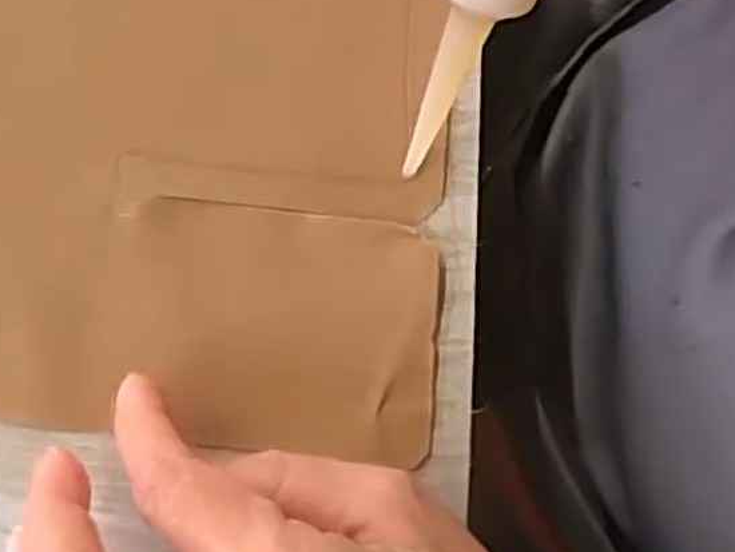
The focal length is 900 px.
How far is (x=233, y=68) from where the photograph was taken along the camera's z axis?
290mm

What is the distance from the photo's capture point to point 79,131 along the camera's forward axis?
280 mm

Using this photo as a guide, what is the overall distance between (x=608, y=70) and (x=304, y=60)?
4.68 inches

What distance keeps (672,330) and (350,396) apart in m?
0.099

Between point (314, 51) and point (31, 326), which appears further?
point (314, 51)

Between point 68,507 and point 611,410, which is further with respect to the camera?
point 611,410

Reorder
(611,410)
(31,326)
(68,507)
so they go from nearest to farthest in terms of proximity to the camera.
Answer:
(68,507) < (31,326) < (611,410)

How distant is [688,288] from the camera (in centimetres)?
27.7

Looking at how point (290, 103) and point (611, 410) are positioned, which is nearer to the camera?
point (290, 103)

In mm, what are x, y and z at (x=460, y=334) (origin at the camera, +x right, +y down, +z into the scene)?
(28, 18, 285)

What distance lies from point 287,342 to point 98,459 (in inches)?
2.59

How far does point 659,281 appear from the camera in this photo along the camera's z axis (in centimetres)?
28.8

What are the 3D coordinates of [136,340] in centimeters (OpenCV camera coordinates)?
(-6.9, 1.9, 26.6)

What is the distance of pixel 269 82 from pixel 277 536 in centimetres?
14.8

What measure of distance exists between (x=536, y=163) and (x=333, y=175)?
104 mm

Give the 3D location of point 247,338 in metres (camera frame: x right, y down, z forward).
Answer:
(-0.036, 0.019, 0.271)

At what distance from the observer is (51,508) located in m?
0.218

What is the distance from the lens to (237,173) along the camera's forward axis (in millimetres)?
284

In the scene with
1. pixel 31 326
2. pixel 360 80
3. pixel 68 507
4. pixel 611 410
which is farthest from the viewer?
pixel 611 410

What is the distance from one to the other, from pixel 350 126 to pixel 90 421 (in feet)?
0.403

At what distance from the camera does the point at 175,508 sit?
214 mm

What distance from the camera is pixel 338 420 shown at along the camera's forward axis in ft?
0.887

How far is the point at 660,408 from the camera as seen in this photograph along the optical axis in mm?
296
